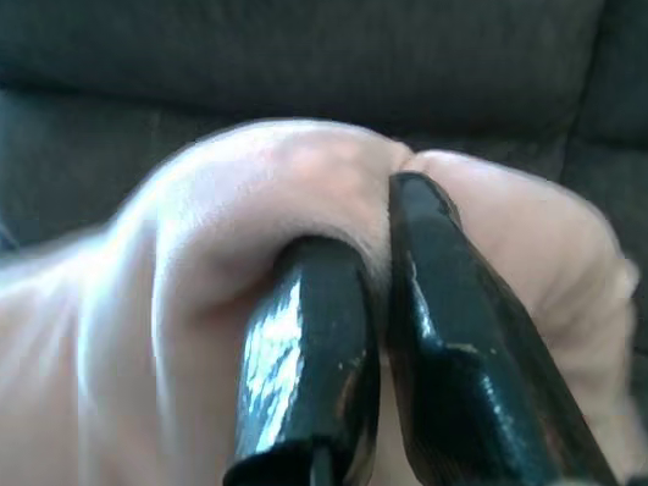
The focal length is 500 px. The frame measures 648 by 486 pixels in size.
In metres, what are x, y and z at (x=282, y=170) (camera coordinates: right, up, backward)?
(-0.006, 0.011, -0.072)

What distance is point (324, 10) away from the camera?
1.448 ft

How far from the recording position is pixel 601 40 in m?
0.428

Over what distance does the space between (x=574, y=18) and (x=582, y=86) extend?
0.059 m

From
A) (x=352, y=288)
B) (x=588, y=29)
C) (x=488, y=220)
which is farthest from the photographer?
(x=588, y=29)

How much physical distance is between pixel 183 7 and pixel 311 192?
0.479 metres

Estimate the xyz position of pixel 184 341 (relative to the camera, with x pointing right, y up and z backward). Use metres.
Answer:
(-0.021, -0.014, -0.072)

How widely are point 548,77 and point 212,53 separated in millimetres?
317

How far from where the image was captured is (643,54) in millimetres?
417

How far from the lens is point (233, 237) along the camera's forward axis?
66 mm

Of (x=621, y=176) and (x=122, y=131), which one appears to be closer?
(x=621, y=176)

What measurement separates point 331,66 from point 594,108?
0.246m

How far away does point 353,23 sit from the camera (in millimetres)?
440

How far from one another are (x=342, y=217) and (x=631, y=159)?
477 mm

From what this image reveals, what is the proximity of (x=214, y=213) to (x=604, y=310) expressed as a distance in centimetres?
8.3

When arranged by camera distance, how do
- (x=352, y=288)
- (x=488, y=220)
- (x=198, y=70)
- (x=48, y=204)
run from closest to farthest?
(x=352, y=288) < (x=488, y=220) < (x=198, y=70) < (x=48, y=204)

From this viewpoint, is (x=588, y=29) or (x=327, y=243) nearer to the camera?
(x=327, y=243)

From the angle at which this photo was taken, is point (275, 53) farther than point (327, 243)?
Yes

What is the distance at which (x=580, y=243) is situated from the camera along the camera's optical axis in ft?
0.309

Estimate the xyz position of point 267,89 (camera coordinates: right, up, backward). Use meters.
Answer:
(-0.057, 0.154, -0.485)

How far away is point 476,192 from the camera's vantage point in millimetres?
99

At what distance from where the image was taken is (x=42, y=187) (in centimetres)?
56.6

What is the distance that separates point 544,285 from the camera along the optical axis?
0.300 feet
